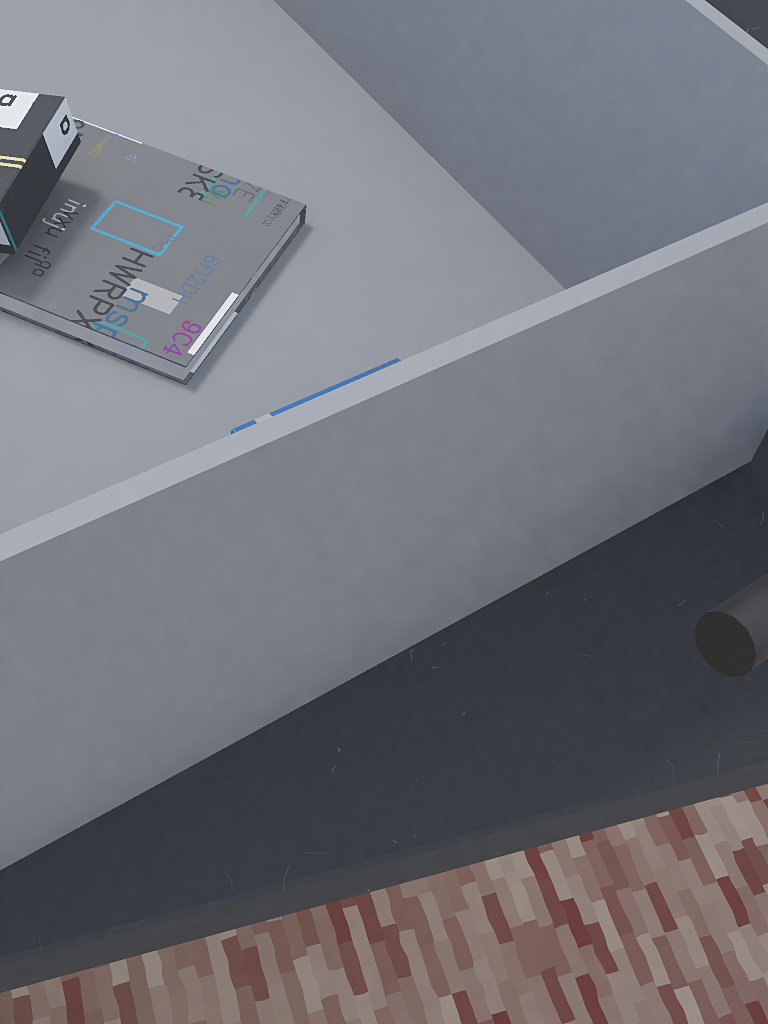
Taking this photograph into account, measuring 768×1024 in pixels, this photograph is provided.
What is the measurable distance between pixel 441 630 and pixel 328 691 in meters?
0.054

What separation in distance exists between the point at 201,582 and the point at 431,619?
0.481ft

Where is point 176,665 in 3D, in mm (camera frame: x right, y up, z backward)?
(-66, -49, -422)

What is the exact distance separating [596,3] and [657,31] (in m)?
0.037

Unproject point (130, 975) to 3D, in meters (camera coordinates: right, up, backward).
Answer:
(-0.246, -0.451, -1.291)

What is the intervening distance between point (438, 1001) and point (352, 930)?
4.31 inches

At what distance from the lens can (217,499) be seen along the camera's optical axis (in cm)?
36.6

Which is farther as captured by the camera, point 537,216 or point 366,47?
point 366,47

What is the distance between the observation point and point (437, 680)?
0.518 metres

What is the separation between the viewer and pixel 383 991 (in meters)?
1.310

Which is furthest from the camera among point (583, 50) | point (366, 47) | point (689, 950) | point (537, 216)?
point (689, 950)

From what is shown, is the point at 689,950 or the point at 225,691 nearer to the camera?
the point at 225,691

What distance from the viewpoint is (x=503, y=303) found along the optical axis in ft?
2.120

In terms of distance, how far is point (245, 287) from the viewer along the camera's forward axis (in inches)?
24.53

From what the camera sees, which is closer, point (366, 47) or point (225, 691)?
point (225, 691)

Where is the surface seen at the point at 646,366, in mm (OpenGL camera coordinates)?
(92, 51, -467)

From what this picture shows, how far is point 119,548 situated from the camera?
0.355 m

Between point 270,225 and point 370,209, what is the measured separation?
6.1 centimetres

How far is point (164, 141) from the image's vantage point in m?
0.691

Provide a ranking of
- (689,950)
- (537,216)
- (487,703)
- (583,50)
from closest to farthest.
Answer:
(487,703) < (583,50) < (537,216) < (689,950)

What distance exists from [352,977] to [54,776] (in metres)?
0.966

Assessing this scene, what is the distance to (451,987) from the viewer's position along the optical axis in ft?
4.330

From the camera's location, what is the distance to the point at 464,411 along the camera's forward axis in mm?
413
